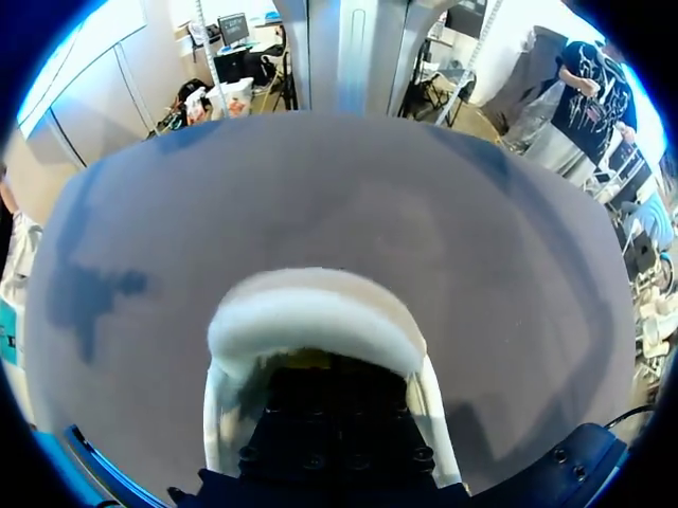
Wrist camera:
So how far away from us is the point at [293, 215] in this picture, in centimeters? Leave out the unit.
18.4

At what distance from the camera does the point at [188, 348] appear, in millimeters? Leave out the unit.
133

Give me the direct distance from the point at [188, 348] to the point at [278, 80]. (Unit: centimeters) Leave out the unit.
247.1

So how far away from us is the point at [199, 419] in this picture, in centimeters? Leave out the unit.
11.0

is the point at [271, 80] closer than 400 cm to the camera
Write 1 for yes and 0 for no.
1

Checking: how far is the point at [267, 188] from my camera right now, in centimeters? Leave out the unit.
19.6

